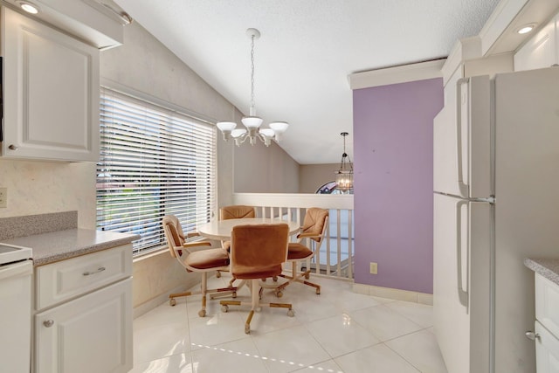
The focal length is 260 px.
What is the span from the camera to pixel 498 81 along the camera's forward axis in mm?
1170

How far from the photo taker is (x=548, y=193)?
113 centimetres

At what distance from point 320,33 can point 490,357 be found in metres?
2.49

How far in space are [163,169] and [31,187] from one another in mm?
1192

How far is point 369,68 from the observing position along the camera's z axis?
275 centimetres

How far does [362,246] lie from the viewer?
2877mm

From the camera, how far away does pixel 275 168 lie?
568 centimetres

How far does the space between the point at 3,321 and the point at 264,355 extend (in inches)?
55.9

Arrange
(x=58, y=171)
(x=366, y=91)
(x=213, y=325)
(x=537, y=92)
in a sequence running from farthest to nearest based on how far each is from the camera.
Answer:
1. (x=366, y=91)
2. (x=213, y=325)
3. (x=58, y=171)
4. (x=537, y=92)

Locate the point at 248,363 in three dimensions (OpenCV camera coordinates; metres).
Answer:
(-0.21, 1.18, 1.75)

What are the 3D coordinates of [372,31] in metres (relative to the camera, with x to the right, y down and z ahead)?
(0.79, -1.32, 2.24)

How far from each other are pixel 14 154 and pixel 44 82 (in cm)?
42

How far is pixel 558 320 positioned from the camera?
945mm

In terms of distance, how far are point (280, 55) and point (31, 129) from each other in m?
2.12

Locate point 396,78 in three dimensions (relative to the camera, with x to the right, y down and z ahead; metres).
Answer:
(1.20, -1.11, 2.71)

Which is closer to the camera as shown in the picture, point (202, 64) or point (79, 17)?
point (79, 17)

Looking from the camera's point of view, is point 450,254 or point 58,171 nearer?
point 450,254

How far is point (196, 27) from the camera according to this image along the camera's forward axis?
244cm

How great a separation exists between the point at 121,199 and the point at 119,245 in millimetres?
1020

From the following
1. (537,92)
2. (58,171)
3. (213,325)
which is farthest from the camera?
(213,325)

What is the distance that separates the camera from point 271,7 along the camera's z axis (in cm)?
212

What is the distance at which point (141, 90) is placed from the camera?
8.07 feet

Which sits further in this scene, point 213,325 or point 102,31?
point 213,325
